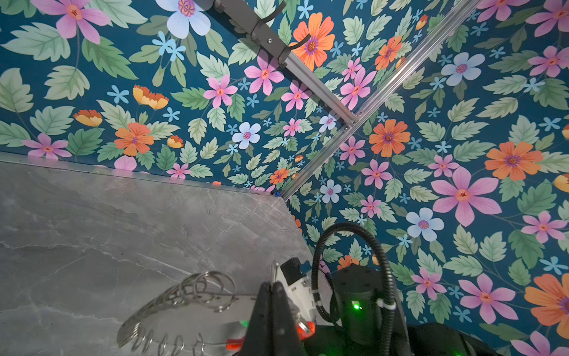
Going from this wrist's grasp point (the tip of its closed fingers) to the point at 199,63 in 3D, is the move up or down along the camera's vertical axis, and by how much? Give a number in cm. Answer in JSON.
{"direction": "up", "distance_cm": 26.8}

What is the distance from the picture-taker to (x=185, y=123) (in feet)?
1.539

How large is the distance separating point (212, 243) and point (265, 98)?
36.8 centimetres

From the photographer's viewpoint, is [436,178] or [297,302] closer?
[297,302]

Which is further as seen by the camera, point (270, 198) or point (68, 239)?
point (270, 198)

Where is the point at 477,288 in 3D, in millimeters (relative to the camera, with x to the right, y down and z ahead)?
(512, 251, 493)

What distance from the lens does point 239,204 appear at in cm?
64.2

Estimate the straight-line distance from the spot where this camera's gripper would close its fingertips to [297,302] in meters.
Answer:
0.239

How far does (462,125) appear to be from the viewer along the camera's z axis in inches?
21.51

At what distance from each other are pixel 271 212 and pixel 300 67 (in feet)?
1.476

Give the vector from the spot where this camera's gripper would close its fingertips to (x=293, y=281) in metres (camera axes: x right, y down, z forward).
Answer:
(0.032, 0.092, 0.208)

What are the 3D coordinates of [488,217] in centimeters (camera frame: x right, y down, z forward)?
(53.9, 8.5, 49.4)

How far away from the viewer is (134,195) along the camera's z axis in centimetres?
43.6

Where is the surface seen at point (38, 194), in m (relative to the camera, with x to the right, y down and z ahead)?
(-0.388, 0.022, 0.328)

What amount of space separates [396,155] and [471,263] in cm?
32.7

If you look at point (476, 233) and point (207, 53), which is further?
point (476, 233)

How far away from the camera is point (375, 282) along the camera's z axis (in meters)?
0.226

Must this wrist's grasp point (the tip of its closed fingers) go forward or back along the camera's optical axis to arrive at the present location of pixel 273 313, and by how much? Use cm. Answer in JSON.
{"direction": "back", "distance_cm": 2.1}

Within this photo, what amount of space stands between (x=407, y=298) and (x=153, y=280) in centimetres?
67.3

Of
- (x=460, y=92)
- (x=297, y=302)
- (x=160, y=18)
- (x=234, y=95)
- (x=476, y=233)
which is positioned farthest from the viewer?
(x=460, y=92)

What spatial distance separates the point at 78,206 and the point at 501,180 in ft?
3.017

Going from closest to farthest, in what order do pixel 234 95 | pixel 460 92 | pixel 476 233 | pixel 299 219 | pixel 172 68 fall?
pixel 172 68, pixel 234 95, pixel 476 233, pixel 460 92, pixel 299 219

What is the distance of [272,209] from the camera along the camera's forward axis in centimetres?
74.7

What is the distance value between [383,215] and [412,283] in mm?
195

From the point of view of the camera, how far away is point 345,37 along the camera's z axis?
1.592 feet

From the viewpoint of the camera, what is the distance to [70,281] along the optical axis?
11.31 inches

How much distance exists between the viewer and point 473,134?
1.736 feet
